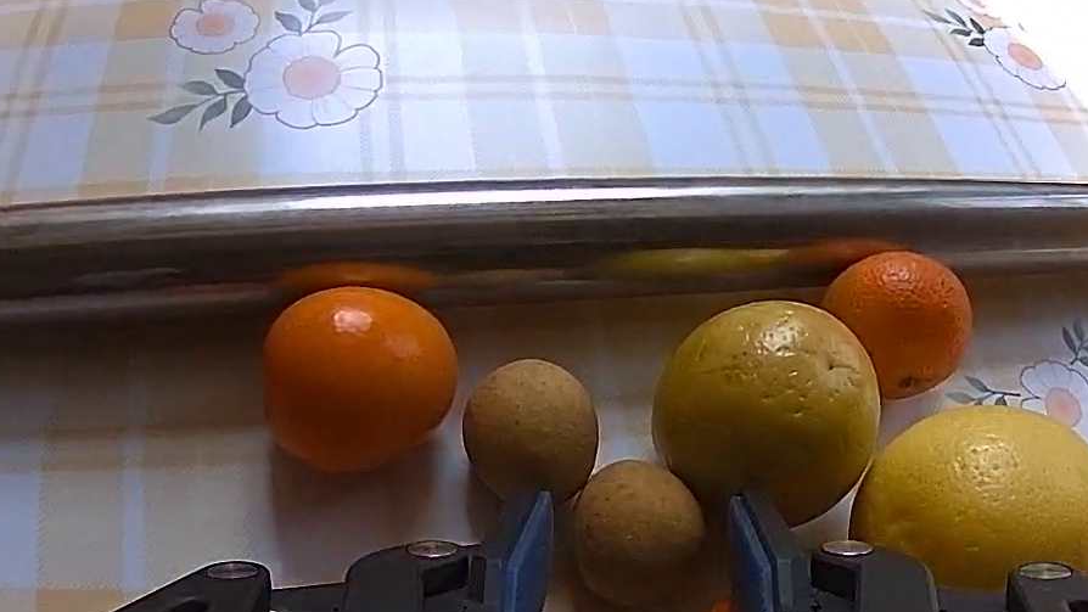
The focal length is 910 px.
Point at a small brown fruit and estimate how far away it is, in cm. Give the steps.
Pixel: (638, 529)
Edges: (588, 591), (677, 478)
Apparent size = √((677 - 588)² + (591 - 478)²) = 144 px
Physical size ≈ 2.8 cm
Depth = focal length · physical size / apparent size = 910 · 2.8 / 144 = 17.7 cm
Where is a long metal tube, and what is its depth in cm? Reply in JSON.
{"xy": [654, 225], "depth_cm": 20.1}
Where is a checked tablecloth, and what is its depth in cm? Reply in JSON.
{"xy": [45, 469], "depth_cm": 15.9}
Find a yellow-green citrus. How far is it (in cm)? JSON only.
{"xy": [766, 411], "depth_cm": 16.9}
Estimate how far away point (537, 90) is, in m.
0.255
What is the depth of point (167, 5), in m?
0.242
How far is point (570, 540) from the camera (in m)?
0.180
